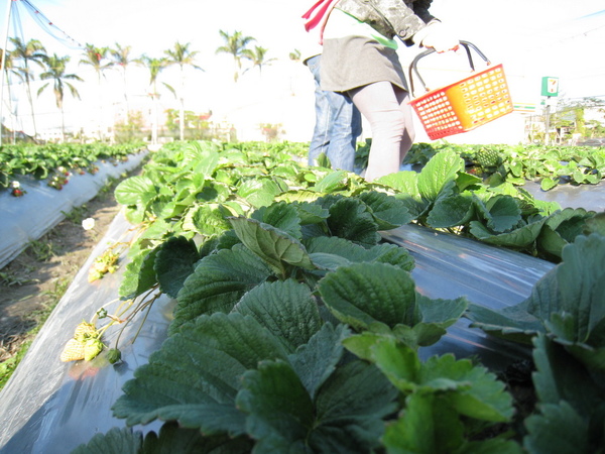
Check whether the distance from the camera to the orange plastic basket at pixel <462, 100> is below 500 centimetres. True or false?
true

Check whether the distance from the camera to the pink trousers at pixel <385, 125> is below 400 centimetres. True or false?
true

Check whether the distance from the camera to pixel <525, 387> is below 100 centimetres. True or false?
true

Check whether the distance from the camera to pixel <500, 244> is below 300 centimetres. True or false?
true

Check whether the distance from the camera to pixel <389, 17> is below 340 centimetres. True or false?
true

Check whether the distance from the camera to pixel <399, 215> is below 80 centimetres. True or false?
false

